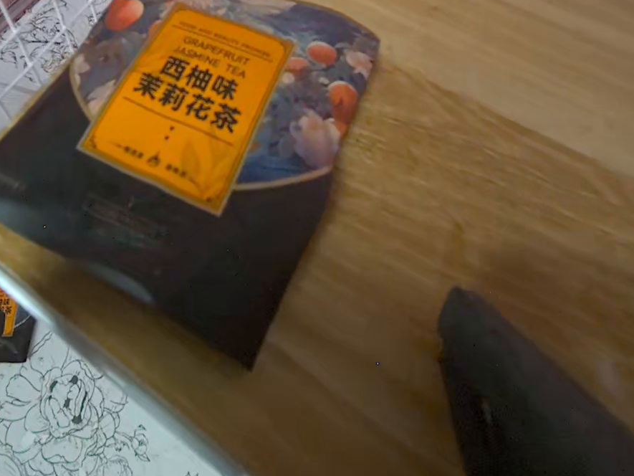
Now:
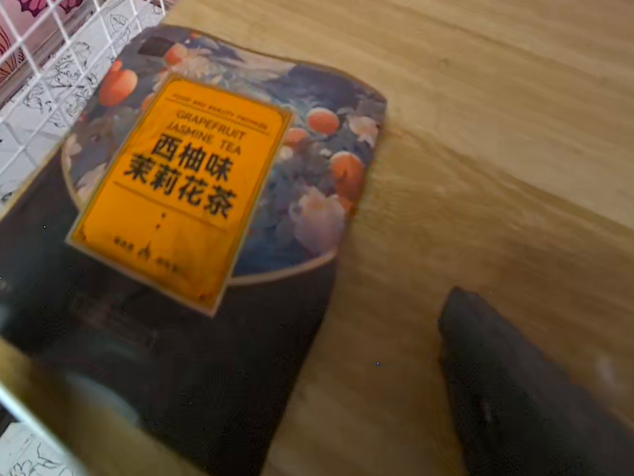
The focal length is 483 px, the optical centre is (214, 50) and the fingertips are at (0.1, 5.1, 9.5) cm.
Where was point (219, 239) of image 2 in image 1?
[225, 150]
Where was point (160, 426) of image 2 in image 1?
[169, 306]
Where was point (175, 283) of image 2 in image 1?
[183, 186]
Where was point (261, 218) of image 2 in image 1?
[264, 133]
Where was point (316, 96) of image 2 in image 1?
[315, 31]
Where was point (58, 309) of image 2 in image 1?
[71, 206]
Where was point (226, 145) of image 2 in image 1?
[232, 69]
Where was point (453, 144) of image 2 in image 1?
[438, 81]
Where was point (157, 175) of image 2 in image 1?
[166, 92]
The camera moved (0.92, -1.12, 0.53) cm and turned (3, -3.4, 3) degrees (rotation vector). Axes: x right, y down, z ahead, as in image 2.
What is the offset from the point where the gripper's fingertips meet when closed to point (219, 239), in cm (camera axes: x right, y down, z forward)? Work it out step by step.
Match in image 1: (225, 150)
Lens distortion: small, but non-square pixels can throw off triangulation
Depth ≈ 10.6 cm
Right of the camera ≈ 0.1 cm
Down from the camera ≈ 3.9 cm
Offset = (right, down, depth) - fingertips = (0.1, 3.9, 10.6) - (0.1, 5.1, 9.5) = (0.0, -1.2, 1.1) cm
Is that point where the fingertips would close? maybe
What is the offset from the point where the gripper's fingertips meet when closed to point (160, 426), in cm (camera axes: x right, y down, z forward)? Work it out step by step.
Match in image 1: (169, 306)
Lens distortion: small
Corrected for the turn = (169, 306) rotated by (-3, 3.4, -3) degrees = (211, 340)
Disparity in y = 340 - 426 = -86 px
Pixels from centre = 340 - 50 = 290 px
Depth = (focal length · move down - pixels from centre · move ahead) / disparity = (483 · (-1.12) - 290 · 0.53) / (-86) = (-540.96 - 153.7) / (-86) = -694.66 / (-86) = 8.1 cm
Right of the camera ≈ -0.9 cm
Down from the camera ≈ 5.9 cm
Offset = (right, down, depth) - fingertips = (-0.9, 5.9, 8.1) - (0.1, 5.1, 9.5) = (-1.0, 0.8, -1.4) cm
Is that point where the fingertips would close? yes
